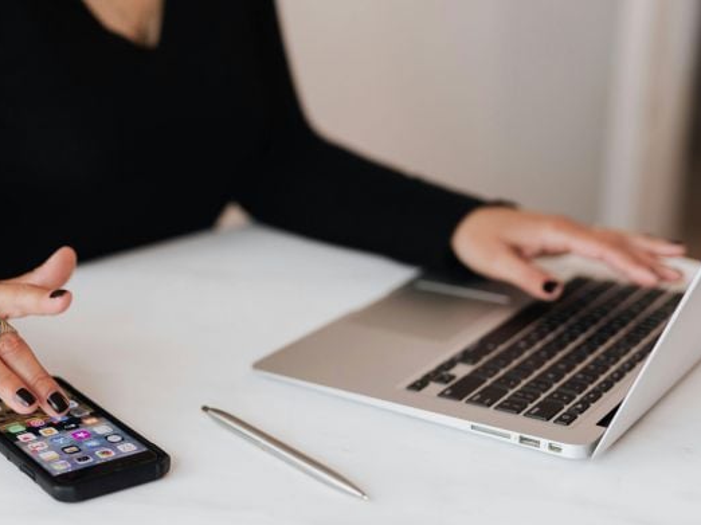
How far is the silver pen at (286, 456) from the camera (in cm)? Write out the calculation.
Opposite edges: (201, 405), (369, 498)
True size across the line of sight ≈ 12.1 cm
Apparent size = √((369 - 201)² + (498 - 405)²) = 192 px
Focal length ≈ 1170 px
Depth = focal length × true size / apparent size = 1170 × 12.1 / 192 = 73.7 cm
